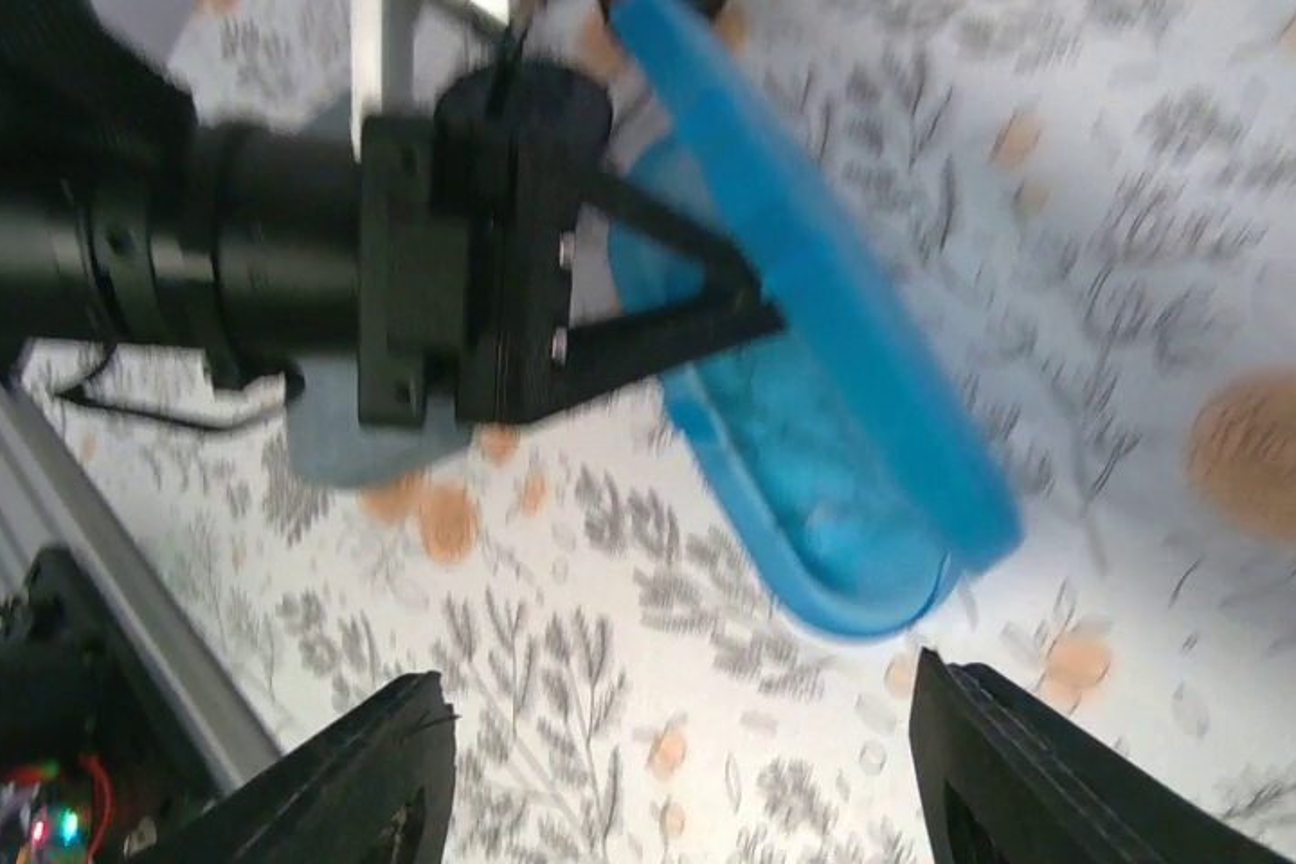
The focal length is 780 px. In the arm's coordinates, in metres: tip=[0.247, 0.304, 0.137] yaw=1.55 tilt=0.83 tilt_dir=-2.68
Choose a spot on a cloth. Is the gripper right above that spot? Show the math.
Cloth: pixel (1131, 171)
Where the gripper would land: (923, 681)
Error right in the image ≈ 0.065 m
Error up in the image ≈ 0.126 m
Image right, in the arm's axes = (cos(yaw), sin(yaw)) = (cos(1.55), sin(1.55)) = (0.021, 1.000)
Image up, in the arm's axes = (-sin(yaw), cos(yaw)) = (-1.000, 0.021)
Move = error right × image right + error up × image up = 0.065 × (0.021, 1.000) + 0.126 × (-1.000, 0.021) = (-0.125, 0.068) m
Target = tip + move = (0.247, 0.304) + (-0.125, 0.068) = (0.122, 0.372) m
Length of the move = √((-0.125)² + 0.068²) = 0.142 m
Lined up (within 0.02 m)? 0.142 ≥ 0.02, so no
